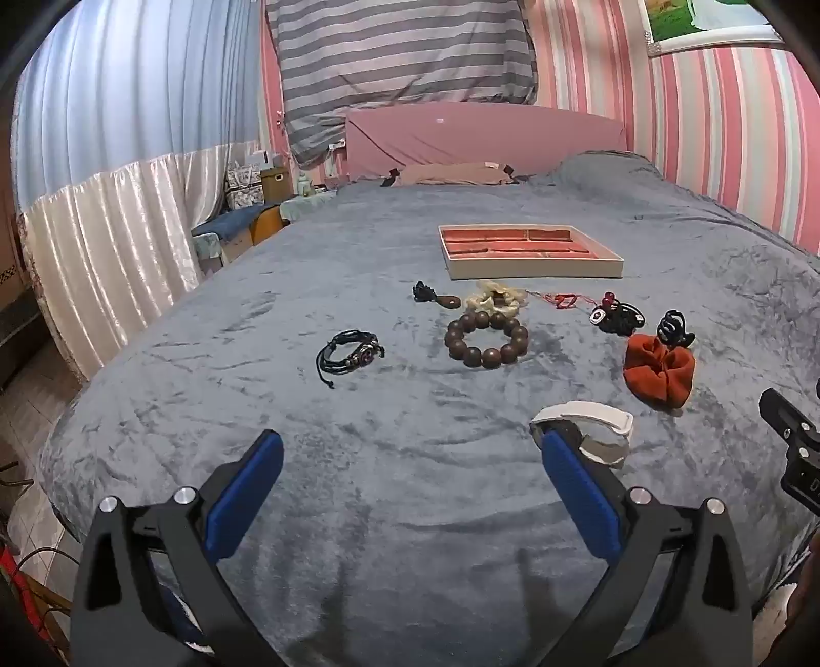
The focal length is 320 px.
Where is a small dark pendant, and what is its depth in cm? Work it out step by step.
Position in the image: (436, 296)
Edges: (412, 288), (458, 308)
Apparent size = √((458 - 412)² + (308 - 288)²) = 50 px
Actual size ≈ 7.0 cm
Distance = focal length · actual size / apparent size = 320 · 7.0 / 50 = 44.8 cm
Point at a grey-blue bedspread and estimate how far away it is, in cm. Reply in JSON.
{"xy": [410, 462], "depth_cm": 22.3}
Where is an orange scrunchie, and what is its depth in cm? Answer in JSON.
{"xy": [660, 373], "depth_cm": 23.5}
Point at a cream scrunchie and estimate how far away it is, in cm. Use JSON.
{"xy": [493, 303], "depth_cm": 38.2}
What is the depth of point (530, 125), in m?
1.649
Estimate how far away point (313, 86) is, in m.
1.611
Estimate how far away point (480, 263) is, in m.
0.485
